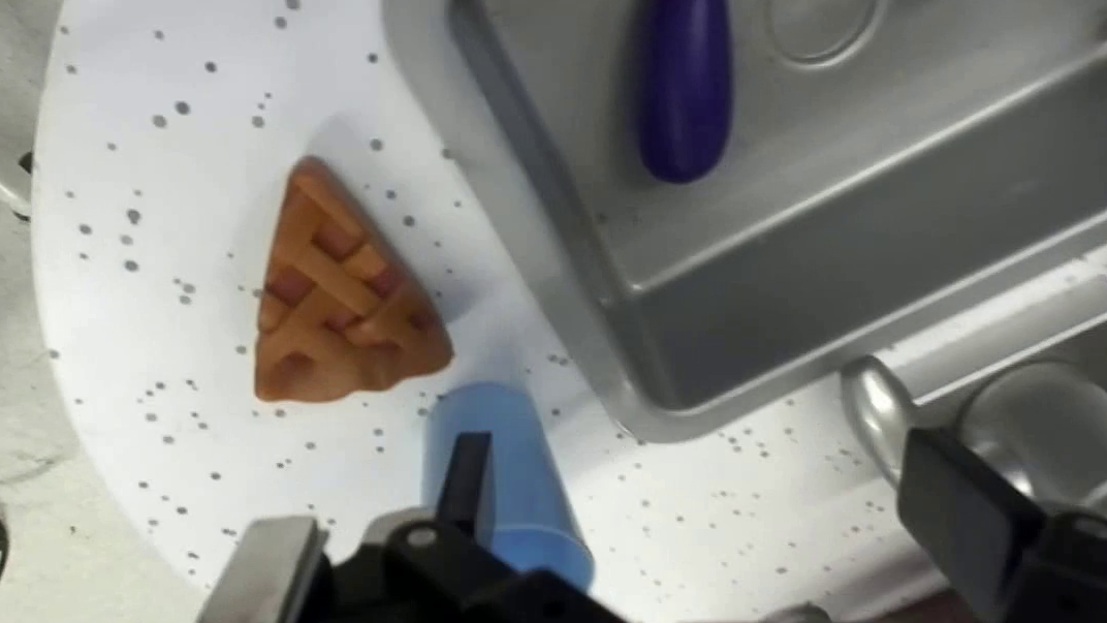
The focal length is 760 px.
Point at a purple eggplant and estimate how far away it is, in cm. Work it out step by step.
Pixel: (688, 55)
Opposite edges: (643, 88), (733, 93)
Size in the image = sqrt((733 - 643)^2 + (93 - 88)^2) = 90 px
Real size: about 2.9 cm
Depth = focal length * real size / size in the image = 760 * 2.9 / 90 = 24.5 cm
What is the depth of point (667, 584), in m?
0.336
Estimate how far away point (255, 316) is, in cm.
22.1
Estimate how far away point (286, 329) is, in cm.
21.0
